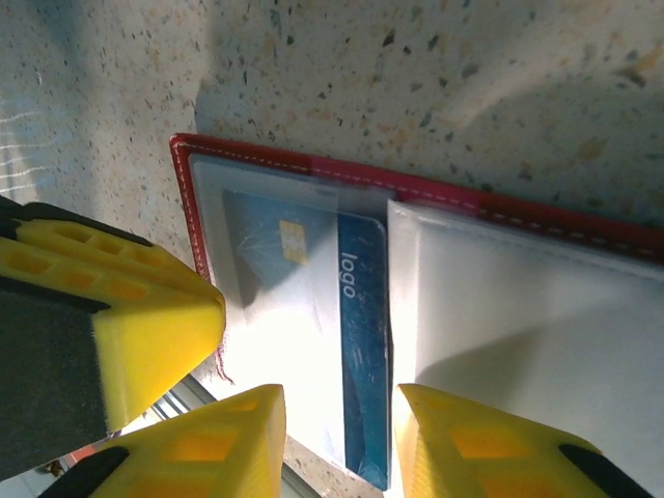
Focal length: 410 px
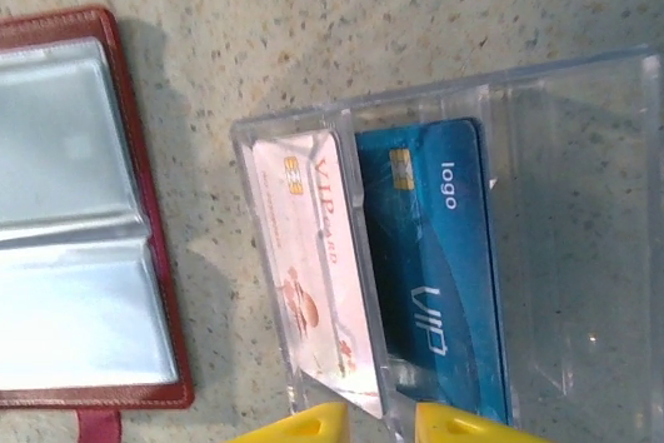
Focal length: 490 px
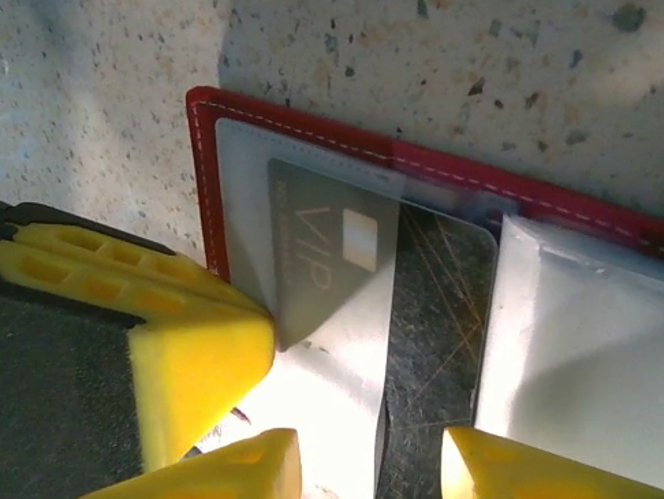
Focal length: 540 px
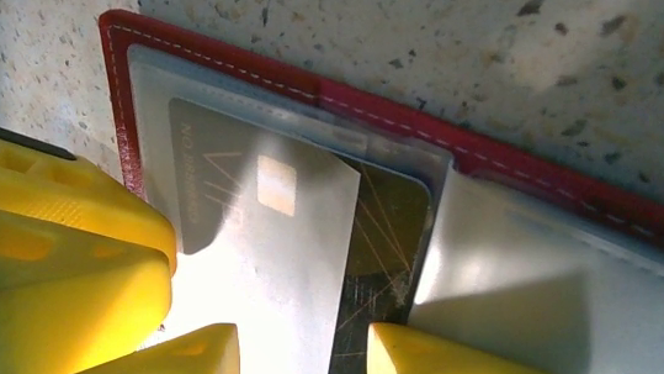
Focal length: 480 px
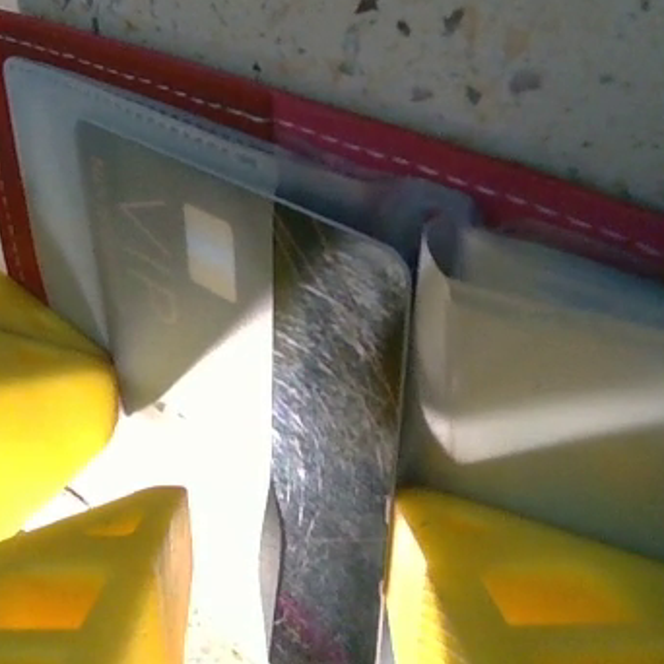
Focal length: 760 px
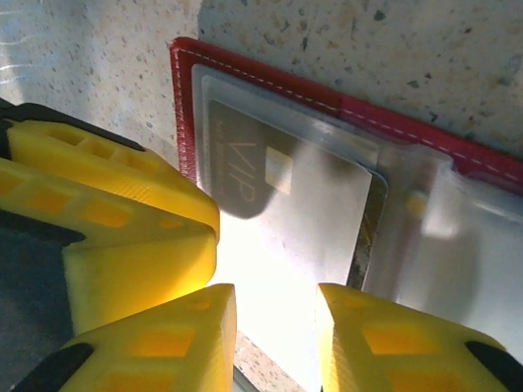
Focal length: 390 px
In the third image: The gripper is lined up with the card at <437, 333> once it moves 13 millimeters to the right and 15 millimeters up.
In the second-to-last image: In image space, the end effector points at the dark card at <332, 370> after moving up.
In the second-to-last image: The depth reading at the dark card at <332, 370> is 87 millimeters.
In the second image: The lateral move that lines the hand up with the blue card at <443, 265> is 17 millimeters to the right.
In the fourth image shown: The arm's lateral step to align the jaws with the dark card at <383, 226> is 13 millimeters to the right.
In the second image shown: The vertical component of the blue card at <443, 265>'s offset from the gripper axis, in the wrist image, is 9 millimeters up.
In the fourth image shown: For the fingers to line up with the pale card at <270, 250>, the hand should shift 7 millimeters to the left.
